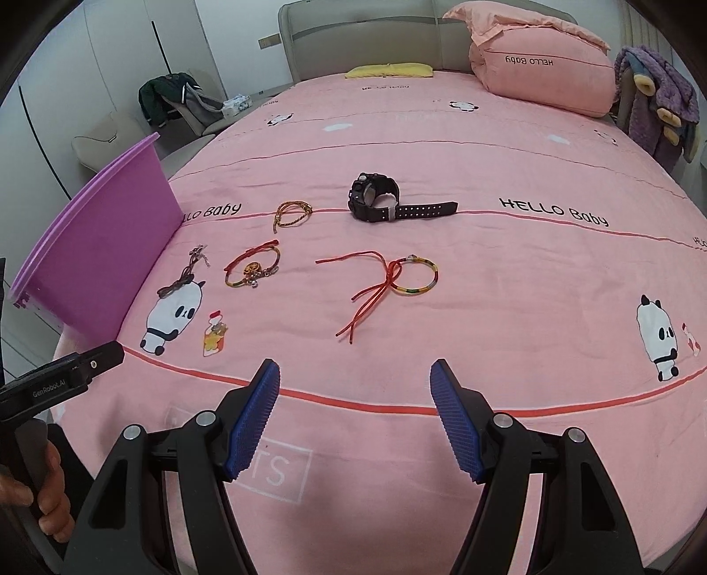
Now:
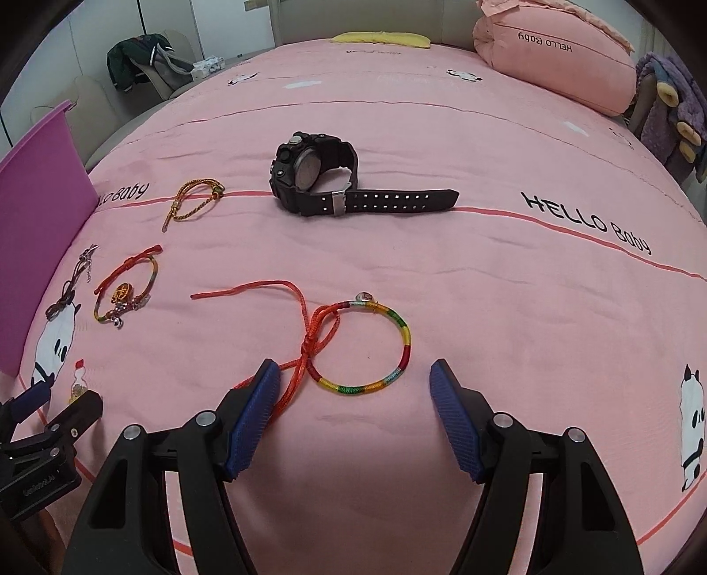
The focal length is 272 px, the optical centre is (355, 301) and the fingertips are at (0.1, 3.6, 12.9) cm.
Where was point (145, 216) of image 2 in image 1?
[250, 225]
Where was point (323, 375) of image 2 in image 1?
[399, 285]
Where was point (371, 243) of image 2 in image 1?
[412, 233]
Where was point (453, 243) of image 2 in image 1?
[456, 231]
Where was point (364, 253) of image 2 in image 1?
[409, 238]
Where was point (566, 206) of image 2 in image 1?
[531, 203]
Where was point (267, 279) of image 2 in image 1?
[361, 251]
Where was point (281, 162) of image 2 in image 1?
[356, 191]
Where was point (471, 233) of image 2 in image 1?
[466, 224]
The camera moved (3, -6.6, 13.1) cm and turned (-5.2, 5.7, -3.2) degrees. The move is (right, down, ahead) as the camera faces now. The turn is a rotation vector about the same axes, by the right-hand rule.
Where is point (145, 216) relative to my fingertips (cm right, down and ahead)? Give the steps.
In image 1: (250, 225)
Lens distortion: too large to triangulate
Estimated depth ≈ 19.7 cm
Right of the camera ≈ -20.6 cm
Down from the camera ≈ -8.3 cm
Offset = (right, down, depth) - fingertips = (-20.6, -8.3, 19.7) - (0.1, 3.6, 12.9) = (-20.7, -11.9, 6.8) cm
Between the fingers? no
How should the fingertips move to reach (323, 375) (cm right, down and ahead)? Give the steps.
In image 1: (399, 285)
Lens distortion: small
Without the rotation = (399, 285) rotated by (5.2, -5.7, 3.2) degrees = (373, 262)
Shift in y = 262 - 375 = -113 px
Pixels from centre = 262 - 301 = -39 px
Depth = (focal length · move down - pixels from centre · move ahead) / shift = (272 · (-6.6) - (-39) · 13.1) / (-113) = (-1795.2 - (-510.9)) / (-113) = -1284.3 / (-113) = 11.4 cm
Right of the camera = (x - centre x) · depth / focal length = (323 - 355) · 11.4 / 272 = -1.3 cm
Down from the camera = (y - centre y) · depth / focal length = (375 - 301) · 11.4 / 272 = 3.1 cm
Offset = (right, down, depth) - fingertips = (-1.3, 3.1, 11.4) - (0.1, 3.6, 12.9) = (-1.4, -0.5, -1.5) cm
Between the fingers? yes
